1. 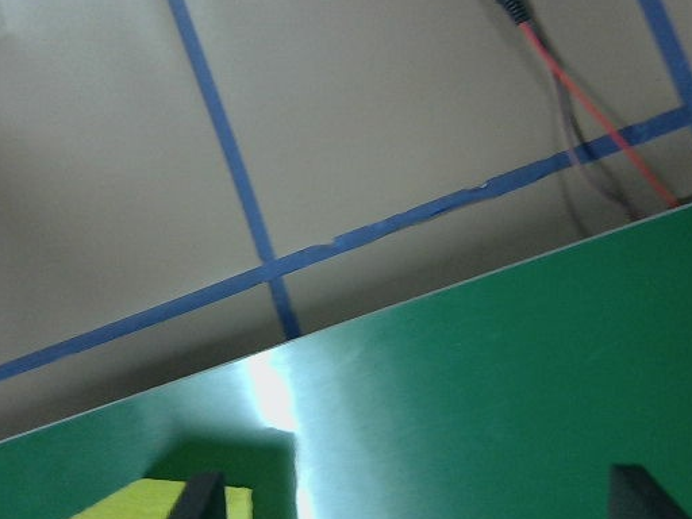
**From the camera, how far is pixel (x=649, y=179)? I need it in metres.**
0.301

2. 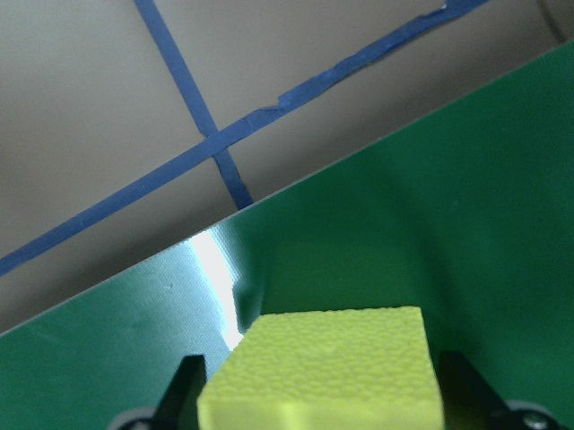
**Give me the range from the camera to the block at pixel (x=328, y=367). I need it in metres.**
0.118

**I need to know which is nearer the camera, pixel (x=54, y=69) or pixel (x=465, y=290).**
pixel (x=465, y=290)

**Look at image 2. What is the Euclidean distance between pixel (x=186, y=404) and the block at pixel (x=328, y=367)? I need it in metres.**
0.043

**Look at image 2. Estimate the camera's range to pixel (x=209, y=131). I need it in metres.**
0.228

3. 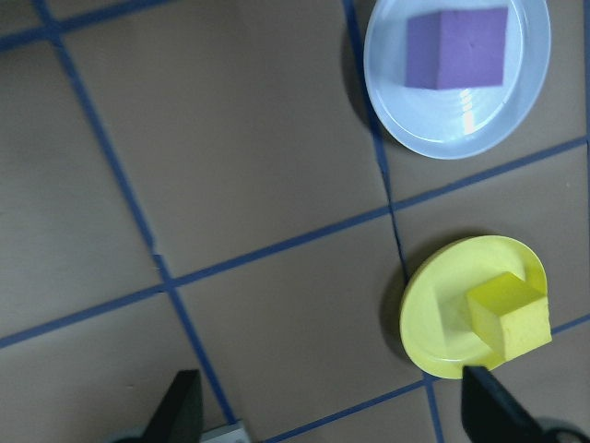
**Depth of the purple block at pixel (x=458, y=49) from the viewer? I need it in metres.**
0.333

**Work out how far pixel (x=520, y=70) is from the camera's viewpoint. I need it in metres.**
0.415

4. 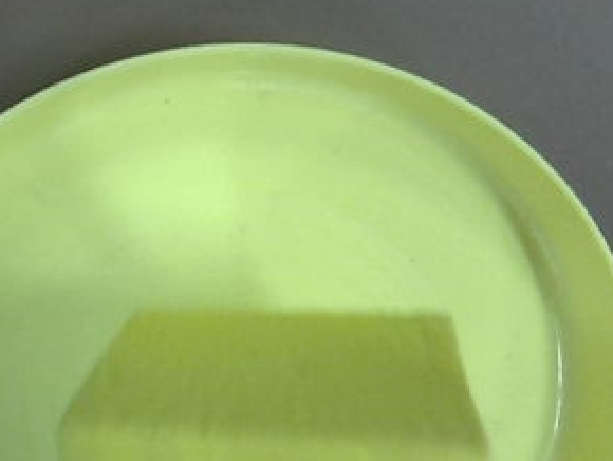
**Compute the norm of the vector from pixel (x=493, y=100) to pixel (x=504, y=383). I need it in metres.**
0.070

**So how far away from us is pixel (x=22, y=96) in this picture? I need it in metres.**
0.213

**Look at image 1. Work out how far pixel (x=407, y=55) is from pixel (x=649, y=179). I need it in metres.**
0.139

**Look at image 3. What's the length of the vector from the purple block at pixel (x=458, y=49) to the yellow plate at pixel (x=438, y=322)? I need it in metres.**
0.302

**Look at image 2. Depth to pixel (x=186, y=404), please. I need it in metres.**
0.119

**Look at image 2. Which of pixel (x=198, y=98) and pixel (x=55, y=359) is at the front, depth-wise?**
pixel (x=55, y=359)

